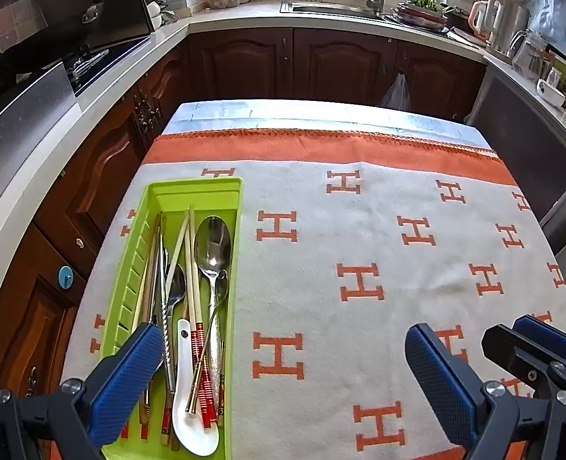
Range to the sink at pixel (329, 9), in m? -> About 0.986 metres.
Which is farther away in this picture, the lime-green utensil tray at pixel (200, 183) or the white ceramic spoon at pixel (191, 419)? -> the lime-green utensil tray
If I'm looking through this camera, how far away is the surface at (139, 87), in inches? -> It's roughly 21.9 inches from the lens.
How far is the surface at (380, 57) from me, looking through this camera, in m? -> Looks like 0.842 metres.
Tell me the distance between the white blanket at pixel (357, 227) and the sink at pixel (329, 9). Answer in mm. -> approx 1175 millimetres
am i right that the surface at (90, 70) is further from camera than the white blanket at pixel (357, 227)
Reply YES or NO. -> YES.
